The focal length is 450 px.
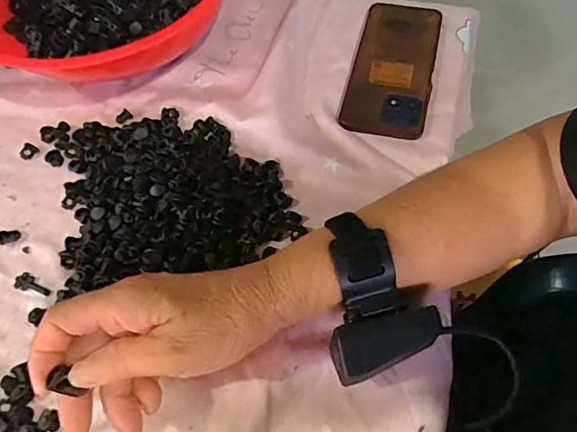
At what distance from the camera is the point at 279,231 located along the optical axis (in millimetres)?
357

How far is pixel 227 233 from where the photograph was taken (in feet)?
1.153

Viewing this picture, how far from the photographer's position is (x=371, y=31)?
0.440m

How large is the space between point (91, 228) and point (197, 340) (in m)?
0.166

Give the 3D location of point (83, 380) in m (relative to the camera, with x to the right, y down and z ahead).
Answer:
(-0.108, 0.089, 0.273)

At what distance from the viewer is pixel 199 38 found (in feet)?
1.485

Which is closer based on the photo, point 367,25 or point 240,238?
point 240,238

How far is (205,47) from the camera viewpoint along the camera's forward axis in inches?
17.92

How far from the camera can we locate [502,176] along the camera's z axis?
28.2cm

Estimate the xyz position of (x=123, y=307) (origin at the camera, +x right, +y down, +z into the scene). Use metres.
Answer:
(-0.087, 0.049, 0.267)

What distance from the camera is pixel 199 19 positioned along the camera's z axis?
1.463 ft

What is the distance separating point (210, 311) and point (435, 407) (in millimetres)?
163

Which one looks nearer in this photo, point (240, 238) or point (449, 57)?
point (240, 238)

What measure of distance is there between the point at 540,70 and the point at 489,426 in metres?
1.477

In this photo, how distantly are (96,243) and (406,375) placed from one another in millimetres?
243

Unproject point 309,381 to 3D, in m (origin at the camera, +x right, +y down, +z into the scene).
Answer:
(0.016, 0.108, 0.304)

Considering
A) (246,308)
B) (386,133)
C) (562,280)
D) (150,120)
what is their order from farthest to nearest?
1. (150,120)
2. (386,133)
3. (562,280)
4. (246,308)

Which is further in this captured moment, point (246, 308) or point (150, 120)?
point (150, 120)

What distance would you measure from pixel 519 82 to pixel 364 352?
4.973ft

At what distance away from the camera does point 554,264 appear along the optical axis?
0.332 meters

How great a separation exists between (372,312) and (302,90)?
0.221 meters

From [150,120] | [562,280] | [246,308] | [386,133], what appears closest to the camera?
[246,308]

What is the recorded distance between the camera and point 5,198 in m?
0.415
